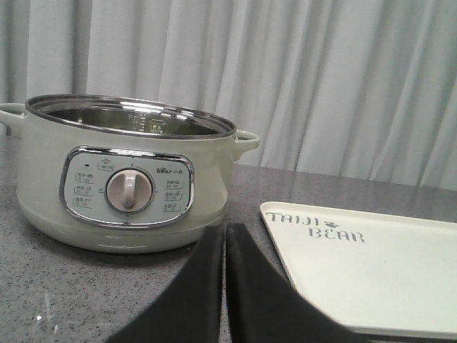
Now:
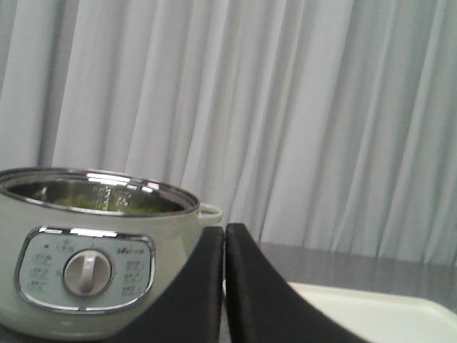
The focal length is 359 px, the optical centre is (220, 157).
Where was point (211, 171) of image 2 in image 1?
[244, 100]
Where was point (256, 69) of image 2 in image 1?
out of view
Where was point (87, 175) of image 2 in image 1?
[121, 103]
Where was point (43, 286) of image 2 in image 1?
[88, 202]
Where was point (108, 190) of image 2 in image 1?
[143, 118]
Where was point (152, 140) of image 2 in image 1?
[184, 68]
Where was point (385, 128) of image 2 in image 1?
[436, 48]
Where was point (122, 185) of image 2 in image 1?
[156, 113]
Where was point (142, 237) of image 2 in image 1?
[180, 158]
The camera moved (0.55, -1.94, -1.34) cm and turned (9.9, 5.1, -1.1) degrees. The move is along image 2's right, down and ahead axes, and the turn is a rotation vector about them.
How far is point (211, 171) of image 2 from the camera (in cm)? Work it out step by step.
Same point in image 1: (244, 100)
Lens distortion: small
With the camera's turn undone = (244, 100) rotated by (-9.9, -5.1, 1.1) degrees = (212, 163)
Disparity in y = 163 - 171 = -8 px, too small to triangulate
Depth by eye: about 81.5 cm
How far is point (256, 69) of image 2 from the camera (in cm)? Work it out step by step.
Same point in image 1: out of view, so can't triangulate
Depth by eye: about 79.6 cm
